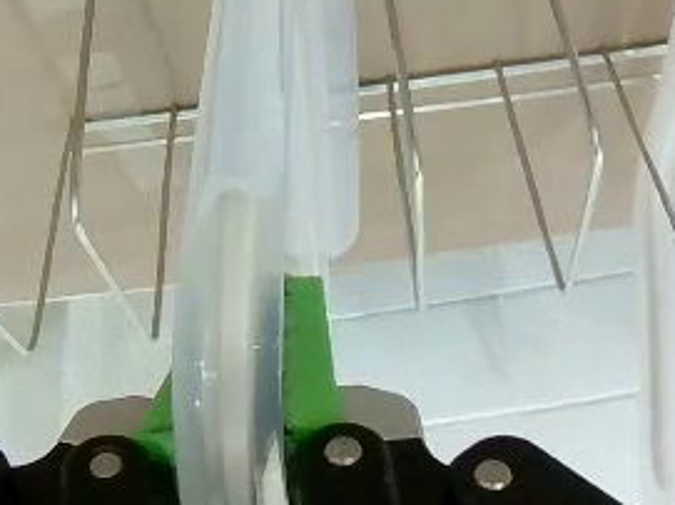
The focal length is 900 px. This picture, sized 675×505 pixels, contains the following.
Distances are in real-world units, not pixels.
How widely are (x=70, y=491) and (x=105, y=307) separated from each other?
1552mm

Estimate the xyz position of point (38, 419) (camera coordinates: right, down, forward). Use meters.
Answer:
(-0.516, 0.300, 1.507)

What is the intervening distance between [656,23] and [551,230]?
0.411ft

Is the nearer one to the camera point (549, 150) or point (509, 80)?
point (509, 80)

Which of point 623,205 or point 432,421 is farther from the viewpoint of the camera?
point 432,421

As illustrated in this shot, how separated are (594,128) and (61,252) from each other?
226mm

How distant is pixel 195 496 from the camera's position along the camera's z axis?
11.4 centimetres

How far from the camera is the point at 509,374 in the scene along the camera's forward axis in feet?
4.647

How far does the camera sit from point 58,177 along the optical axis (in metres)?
0.333

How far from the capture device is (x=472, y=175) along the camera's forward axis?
1.149 ft

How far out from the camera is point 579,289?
1473 millimetres

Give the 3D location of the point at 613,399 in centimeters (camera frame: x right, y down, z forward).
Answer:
(43.1, 23.5, 136.4)

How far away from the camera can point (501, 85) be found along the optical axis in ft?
0.982

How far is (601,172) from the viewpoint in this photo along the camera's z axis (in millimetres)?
350

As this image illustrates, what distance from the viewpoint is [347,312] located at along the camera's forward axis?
151.7 cm

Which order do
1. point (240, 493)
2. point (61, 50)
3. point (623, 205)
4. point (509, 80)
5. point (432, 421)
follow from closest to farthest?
1. point (240, 493)
2. point (61, 50)
3. point (509, 80)
4. point (623, 205)
5. point (432, 421)

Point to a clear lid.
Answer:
(247, 108)

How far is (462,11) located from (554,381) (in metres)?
1.196
